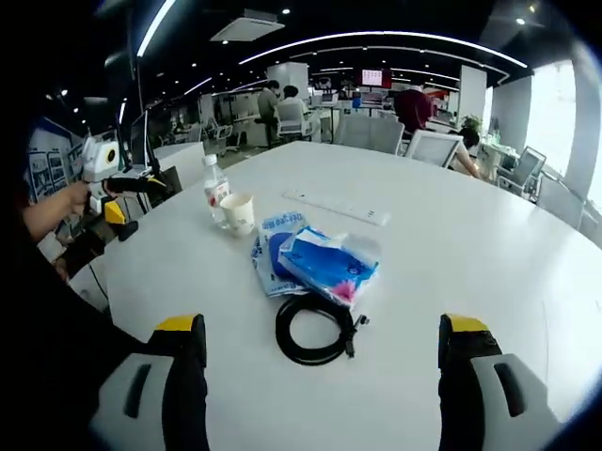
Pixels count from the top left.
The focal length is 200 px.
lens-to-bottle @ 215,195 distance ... 40.0 centimeters
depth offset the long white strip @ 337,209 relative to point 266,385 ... 32.4 centimeters
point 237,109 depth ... 422.4 centimeters
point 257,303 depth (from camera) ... 29.6 centimeters
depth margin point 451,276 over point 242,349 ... 8.5 centimeters
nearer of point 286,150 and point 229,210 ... Point 229,210
